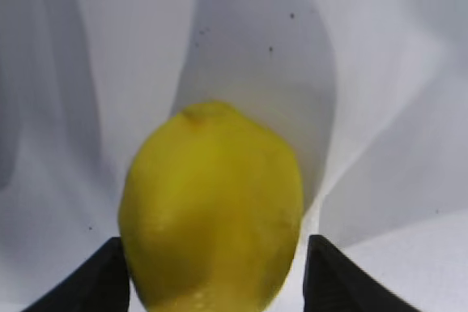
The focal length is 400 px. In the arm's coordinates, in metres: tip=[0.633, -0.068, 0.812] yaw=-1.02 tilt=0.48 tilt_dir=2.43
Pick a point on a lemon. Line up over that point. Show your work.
Lemon: at (211, 255)
Spot straight below the gripper: (213, 263)
Offset right in the picture ≈ 0.005 m
Offset up in the picture ≈ 0.016 m
Picture right, in the arm's axes = (cos(yaw), sin(yaw)) = (cos(-1.02), sin(-1.02)) = (0.523, -0.852)
Picture up, in the arm's axes = (-sin(yaw), cos(yaw)) = (0.852, 0.523)
Move = offset right · picture right + offset up · picture up = 0.005 · (0.523, -0.852) + 0.016 · (0.852, 0.523) = (0.016, 0.004) m
New position = tip + move = (0.633, -0.068) + (0.016, 0.004) = (0.649, -0.064) m
Distance to move = √(0.016² + 0.004²) = 0.016 m
Lined up already (within 0.02 m)? 0.016 < 0.02, so yes
